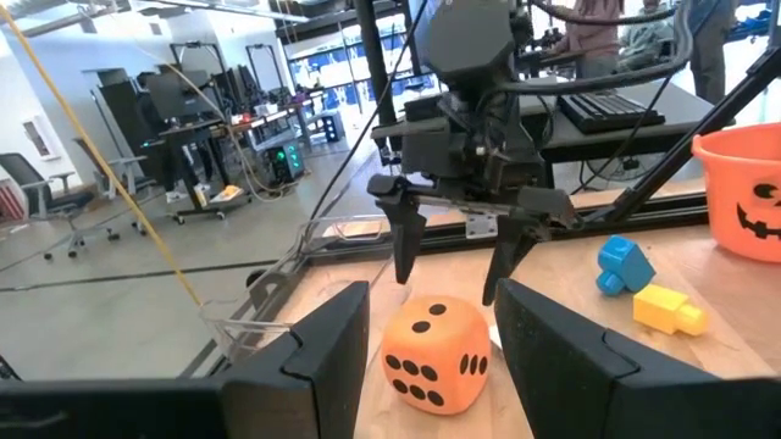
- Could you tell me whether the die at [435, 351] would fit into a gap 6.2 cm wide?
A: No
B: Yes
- A
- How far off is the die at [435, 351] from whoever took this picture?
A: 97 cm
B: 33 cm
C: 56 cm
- B
